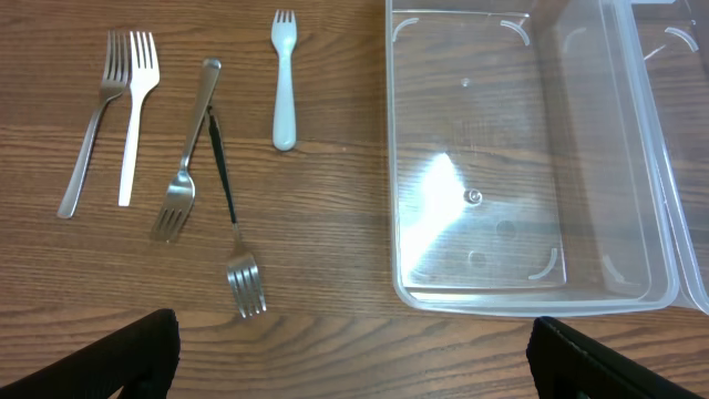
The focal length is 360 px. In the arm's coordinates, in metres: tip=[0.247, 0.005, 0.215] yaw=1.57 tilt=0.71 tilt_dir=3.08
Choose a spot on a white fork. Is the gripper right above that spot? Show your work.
White fork: pixel (144, 60)
Spot straight below the gripper: (341, 303)
Error right in the image ~ -0.200 m
Error up in the image ~ 0.232 m
Image right, in the arm's axes = (cos(yaw), sin(yaw)) = (cos(1.57), sin(1.57)) = (0.001, 1.000)
Image up, in the arm's axes = (-sin(yaw), cos(yaw)) = (-1.000, 0.001)
Move = error right * image right + error up * image up = -0.200 * (0.001, 1.000) + 0.232 * (-1.000, 0.001) = (-0.232, -0.200) m
New position = tip + move = (0.247, 0.005) + (-0.232, -0.200) = (0.015, -0.195) m
Distance to move = sqrt((-0.232)**2 + (-0.200)**2) = 0.306 m
Lined up (within 0.02 m)? 0.306 >= 0.02, so no
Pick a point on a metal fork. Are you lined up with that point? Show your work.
Metal fork: pixel (116, 72)
Spot straight below the gripper: (341, 303)
Error right in the image ~ -0.226 m
Error up in the image ~ 0.218 m
Image right, in the arm's axes = (cos(yaw), sin(yaw)) = (cos(1.57), sin(1.57)) = (0.001, 1.000)
Image up, in the arm's axes = (-sin(yaw), cos(yaw)) = (-1.000, 0.001)
Move = error right * image right + error up * image up = -0.226 * (0.001, 1.000) + 0.218 * (-1.000, 0.001) = (-0.218, -0.226) m
New position = tip + move = (0.247, 0.005) + (-0.218, -0.226) = (0.029, -0.221) m
Distance to move = sqrt((-0.218)**2 + (-0.226)**2) = 0.314 m
Lined up (within 0.02 m)? 0.314 >= 0.02, so no
